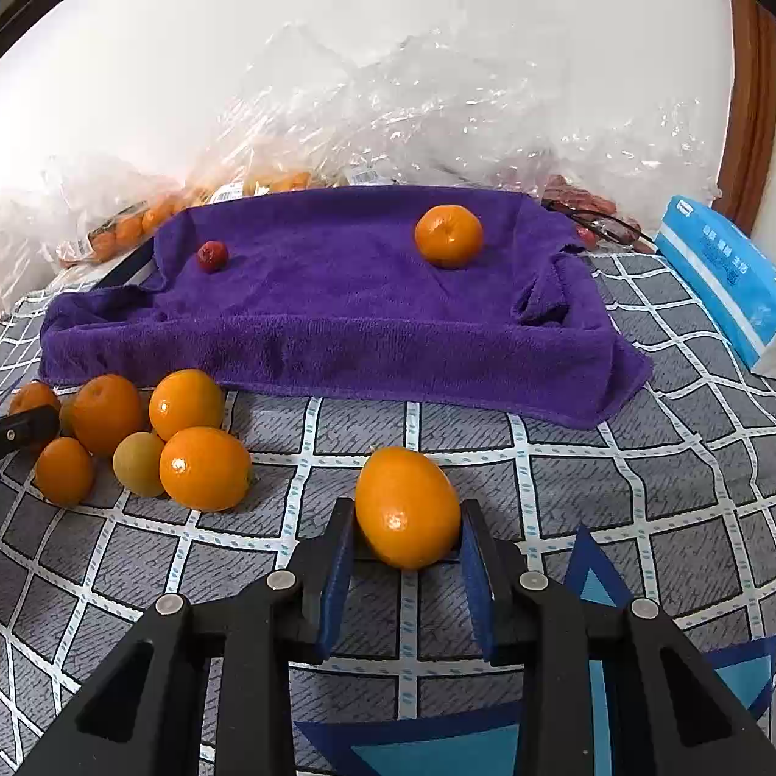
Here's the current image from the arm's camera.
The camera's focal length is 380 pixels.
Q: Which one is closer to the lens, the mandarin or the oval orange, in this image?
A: The oval orange.
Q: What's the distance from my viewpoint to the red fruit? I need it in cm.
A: 23.4 centimetres.
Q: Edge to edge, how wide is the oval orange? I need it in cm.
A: 3.0 centimetres.
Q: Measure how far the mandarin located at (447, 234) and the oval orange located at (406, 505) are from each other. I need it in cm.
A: 17.2 centimetres.
